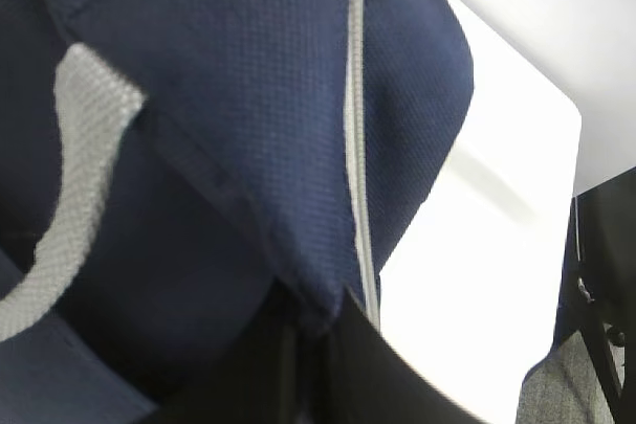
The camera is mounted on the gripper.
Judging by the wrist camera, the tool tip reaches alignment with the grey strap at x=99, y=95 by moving up.
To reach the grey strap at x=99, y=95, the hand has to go left.
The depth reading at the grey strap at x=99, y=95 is 4 inches.
